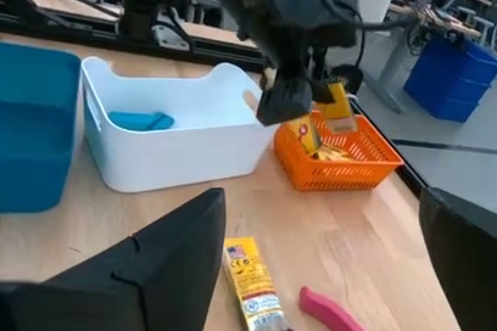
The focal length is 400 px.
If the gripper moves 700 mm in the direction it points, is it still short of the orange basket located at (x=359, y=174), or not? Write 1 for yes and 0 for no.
0
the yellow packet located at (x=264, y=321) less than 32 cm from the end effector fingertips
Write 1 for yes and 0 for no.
1
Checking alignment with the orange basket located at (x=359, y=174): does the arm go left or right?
right
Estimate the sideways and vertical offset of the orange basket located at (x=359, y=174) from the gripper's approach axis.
right: 84 mm, down: 168 mm
